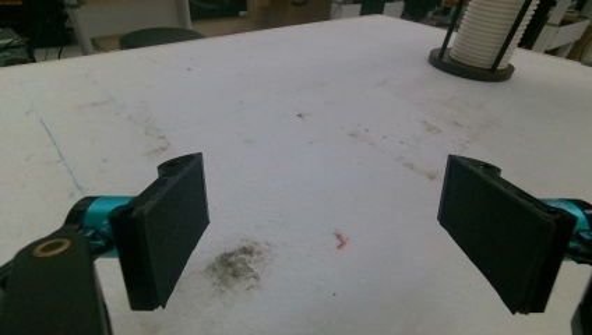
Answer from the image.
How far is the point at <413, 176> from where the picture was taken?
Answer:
roughly 0.210 m
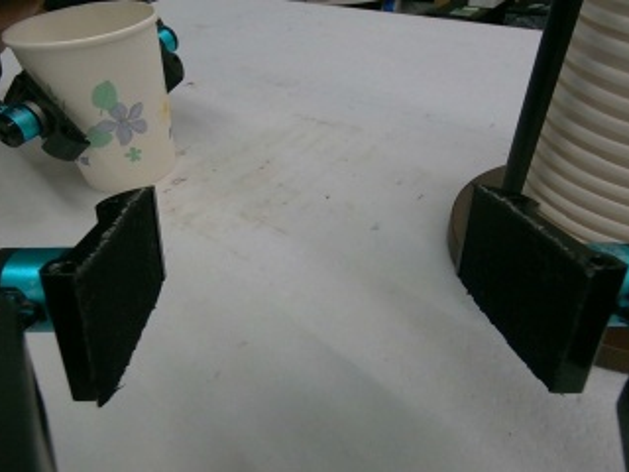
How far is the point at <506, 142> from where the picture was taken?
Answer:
roughly 0.245 m
